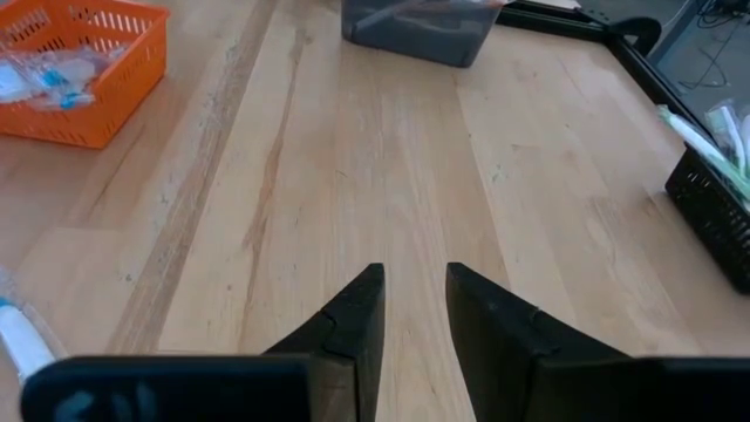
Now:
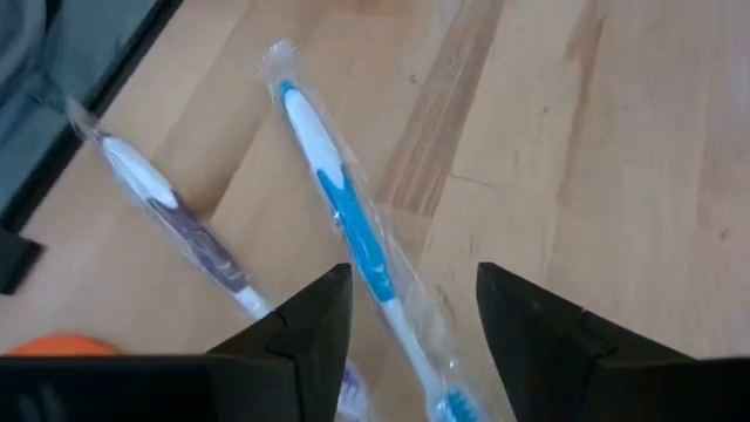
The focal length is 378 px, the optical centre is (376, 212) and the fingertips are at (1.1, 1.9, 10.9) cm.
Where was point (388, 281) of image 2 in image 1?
out of view
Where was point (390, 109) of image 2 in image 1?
[107, 307]
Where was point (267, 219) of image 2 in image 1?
out of view
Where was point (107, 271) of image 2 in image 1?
out of view
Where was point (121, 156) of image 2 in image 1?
out of view
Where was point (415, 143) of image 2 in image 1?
[128, 331]
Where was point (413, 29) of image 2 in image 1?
[129, 238]
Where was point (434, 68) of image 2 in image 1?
[146, 267]
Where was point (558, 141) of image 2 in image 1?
[237, 308]
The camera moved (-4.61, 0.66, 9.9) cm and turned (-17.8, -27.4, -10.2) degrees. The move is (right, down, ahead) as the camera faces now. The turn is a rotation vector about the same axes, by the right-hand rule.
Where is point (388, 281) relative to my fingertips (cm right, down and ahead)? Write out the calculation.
Same point in image 1: out of view, so can't triangulate
Depth ~ 14.4 cm
Right of the camera = (x - centre x) * depth / focal length = (388 - 376) * 14.4 / 378 = 0.5 cm
Down from the camera = (y - centre y) * depth / focal length = (281 - 212) * 14.4 / 378 = 2.6 cm
From the fingertips = (right, down, depth) - fingertips = (0.5, 2.6, 14.4) - (1.1, 1.9, 10.9) = (-0.6, 0.7, 3.5) cm
Is that point where the fingertips would close? no
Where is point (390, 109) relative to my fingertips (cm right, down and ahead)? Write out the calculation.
Same point in image 1: (107, 307)
Lens distortion: small
With the camera's turn undone = (107, 307) rotated by (17.8, 27.4, 10.2) degrees = (324, 155)
Parallax in x = 324 - 390 = -66 px
Pixels from centre = 324 - 376 = -52 px
Depth = (focal length * move right - pixels from centre * move ahead) / parallax = (378 * (-4.61) - (-52) * 9.9) / (-66) = (-1742.58 - (-514.8)) / (-66) = -1227.78 / (-66) = 18.6 cm
Right of the camera = (x - centre x) * depth / focal length = (390 - 376) * 18.6 / 378 = 0.7 cm
Down from the camera = (y - centre y) * depth / focal length = (109 - 212) * 18.6 / 378 = -5.1 cm
From the fingertips = (right, down, depth) - fingertips = (0.7, -5.1, 18.6) - (1.1, 1.9, 10.9) = (-0.4, -7.0, 7.7) cm
Is that point where the fingertips would close? no
